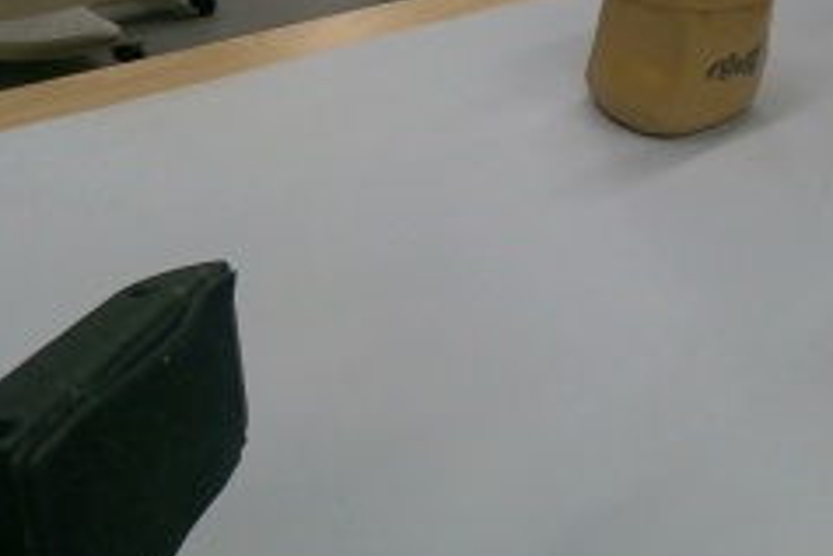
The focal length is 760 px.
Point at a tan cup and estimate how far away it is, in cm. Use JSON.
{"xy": [677, 61], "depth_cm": 32.7}
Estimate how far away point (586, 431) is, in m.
0.218
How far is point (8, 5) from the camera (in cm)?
121.2
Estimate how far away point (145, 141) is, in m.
0.344
